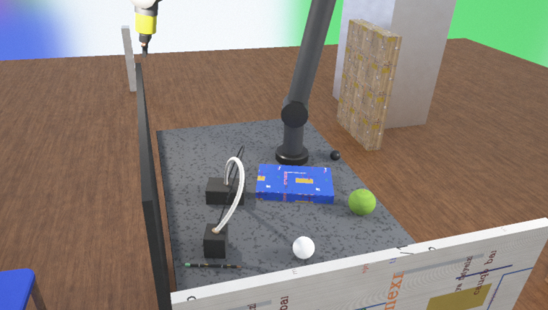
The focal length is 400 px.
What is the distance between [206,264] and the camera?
39.79 inches

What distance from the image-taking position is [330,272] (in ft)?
2.01

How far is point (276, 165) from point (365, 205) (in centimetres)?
35.5

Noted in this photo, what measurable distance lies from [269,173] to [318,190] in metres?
0.18

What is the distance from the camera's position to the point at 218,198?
122.7cm

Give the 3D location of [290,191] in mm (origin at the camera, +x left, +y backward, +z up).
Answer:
(-53, -1266, -114)

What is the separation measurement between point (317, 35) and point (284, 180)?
1.529 feet

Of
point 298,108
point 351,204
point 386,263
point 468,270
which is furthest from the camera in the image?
point 298,108

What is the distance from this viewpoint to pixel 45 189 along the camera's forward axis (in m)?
2.54

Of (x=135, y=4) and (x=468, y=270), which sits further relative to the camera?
(x=135, y=4)

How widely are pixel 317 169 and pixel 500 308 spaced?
2.273 ft

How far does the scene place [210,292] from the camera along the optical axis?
22.33 inches

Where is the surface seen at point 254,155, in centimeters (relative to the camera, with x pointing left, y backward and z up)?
(7.5, -151.8, 0.0)

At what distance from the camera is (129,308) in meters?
1.79

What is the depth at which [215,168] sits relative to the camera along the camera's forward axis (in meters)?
1.42

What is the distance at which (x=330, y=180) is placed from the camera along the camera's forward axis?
4.362ft

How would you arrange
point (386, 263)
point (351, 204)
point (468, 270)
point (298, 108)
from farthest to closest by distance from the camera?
1. point (298, 108)
2. point (351, 204)
3. point (468, 270)
4. point (386, 263)

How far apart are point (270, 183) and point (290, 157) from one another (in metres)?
0.18

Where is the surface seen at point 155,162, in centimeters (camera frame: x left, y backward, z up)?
(84.8, -287.6, -5.8)

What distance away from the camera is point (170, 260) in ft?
6.74

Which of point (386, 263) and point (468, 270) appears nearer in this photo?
point (386, 263)

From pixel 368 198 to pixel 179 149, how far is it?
2.437 ft
